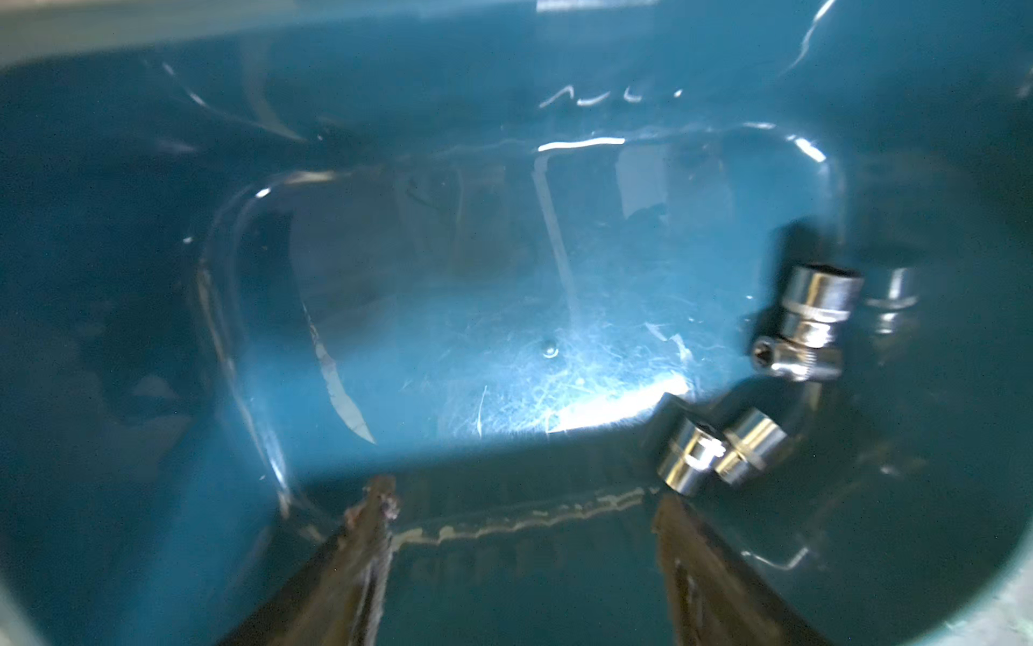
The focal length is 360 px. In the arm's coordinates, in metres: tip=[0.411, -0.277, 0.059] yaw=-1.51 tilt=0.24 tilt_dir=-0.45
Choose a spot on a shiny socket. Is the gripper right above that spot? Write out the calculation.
Shiny socket: pixel (694, 447)
Going straight down, the gripper lands at: (504, 420)
Offset right in the image ≈ 0.073 m
Offset up in the image ≈ -0.009 m
Image right, in the arm's axes = (cos(yaw), sin(yaw)) = (cos(-1.51), sin(-1.51)) = (0.061, -0.998)
Image up, in the arm's axes = (-sin(yaw), cos(yaw)) = (0.998, 0.061)
Move = offset right × image right + offset up × image up = 0.073 × (0.061, -0.998) + (-0.009) × (0.998, 0.061) = (-0.005, -0.073) m
Goal = tip + move = (0.411, -0.277) + (-0.005, -0.073) = (0.406, -0.350) m
Length of the move = √((-0.005)² + (-0.073)²) = 0.073 m
Lined up (within 0.02 m)? 0.073 ≥ 0.02, so no
